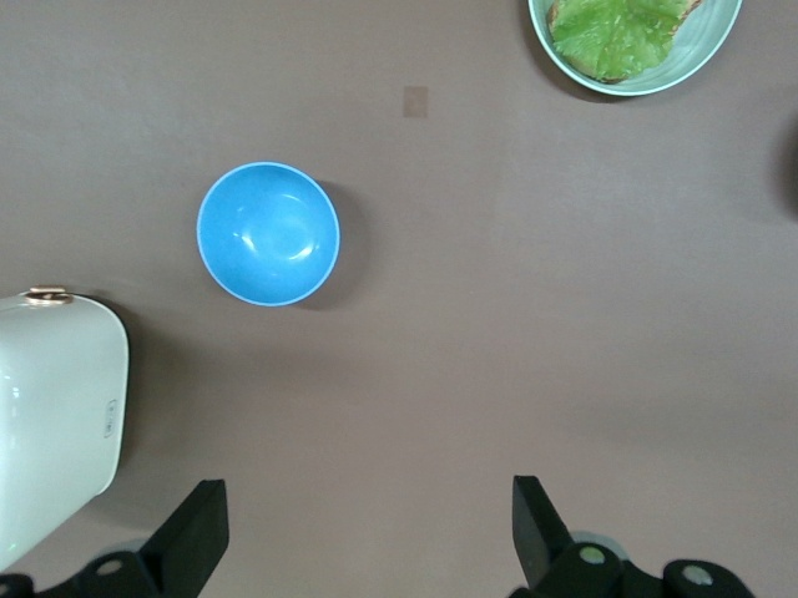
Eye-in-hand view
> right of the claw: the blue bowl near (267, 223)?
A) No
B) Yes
A) No
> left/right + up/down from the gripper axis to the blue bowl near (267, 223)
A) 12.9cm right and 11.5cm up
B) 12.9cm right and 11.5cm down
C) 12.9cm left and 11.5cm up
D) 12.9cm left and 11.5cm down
C) 12.9cm left and 11.5cm up
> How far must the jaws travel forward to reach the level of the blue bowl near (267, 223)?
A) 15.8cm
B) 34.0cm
B) 34.0cm
